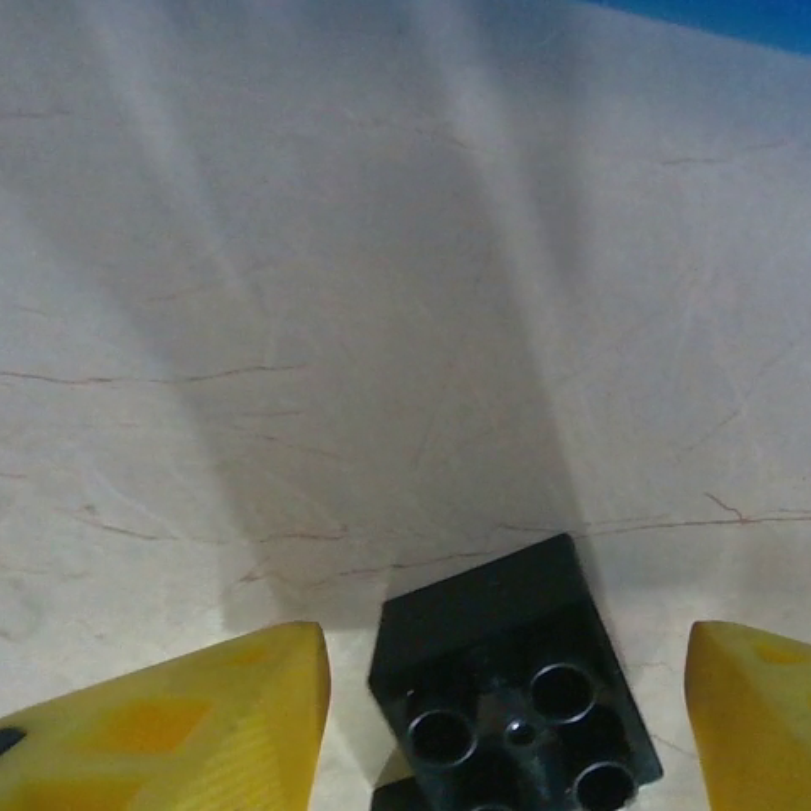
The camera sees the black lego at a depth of 8.4 centimeters.
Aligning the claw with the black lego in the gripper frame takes 0.1 centimeters left and 0.8 centimeters up.
